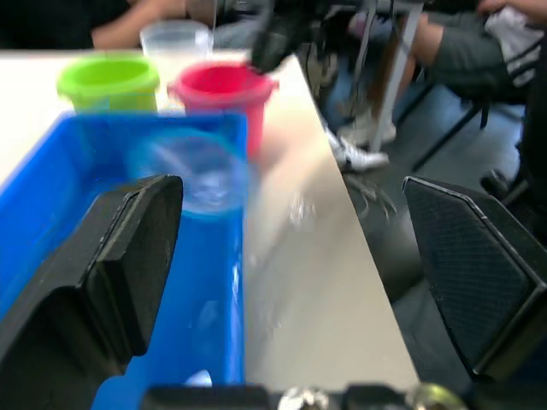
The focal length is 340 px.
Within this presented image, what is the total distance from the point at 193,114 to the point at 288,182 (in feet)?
0.442

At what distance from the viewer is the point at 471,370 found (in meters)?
0.069

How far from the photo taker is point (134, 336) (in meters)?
0.067

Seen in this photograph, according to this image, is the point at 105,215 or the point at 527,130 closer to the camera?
the point at 105,215

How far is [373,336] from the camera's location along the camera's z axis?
258mm

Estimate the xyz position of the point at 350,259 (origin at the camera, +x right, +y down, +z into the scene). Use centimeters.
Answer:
(7.3, 5.2, 31.6)

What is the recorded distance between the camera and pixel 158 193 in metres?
0.075

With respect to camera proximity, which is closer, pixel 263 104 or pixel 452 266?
pixel 452 266

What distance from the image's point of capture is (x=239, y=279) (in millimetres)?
208

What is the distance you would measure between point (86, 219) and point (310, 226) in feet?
0.964

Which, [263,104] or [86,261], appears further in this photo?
[263,104]

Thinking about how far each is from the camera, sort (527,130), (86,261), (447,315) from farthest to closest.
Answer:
(527,130)
(447,315)
(86,261)

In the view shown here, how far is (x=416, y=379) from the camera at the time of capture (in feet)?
0.767

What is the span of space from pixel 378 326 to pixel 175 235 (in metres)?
0.223

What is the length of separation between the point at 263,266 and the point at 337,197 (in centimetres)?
13.3

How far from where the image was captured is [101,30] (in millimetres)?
938

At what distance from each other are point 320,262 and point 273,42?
7.78 inches

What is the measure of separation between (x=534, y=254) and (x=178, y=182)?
82 mm

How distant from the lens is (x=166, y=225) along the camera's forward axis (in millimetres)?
81

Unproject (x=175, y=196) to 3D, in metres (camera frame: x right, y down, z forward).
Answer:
(-0.026, -0.002, 0.090)

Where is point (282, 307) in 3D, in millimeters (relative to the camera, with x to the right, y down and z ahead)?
(8, 85, 273)

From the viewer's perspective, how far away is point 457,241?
0.241 ft

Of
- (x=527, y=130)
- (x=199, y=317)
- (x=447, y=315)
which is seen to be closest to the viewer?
(x=447, y=315)
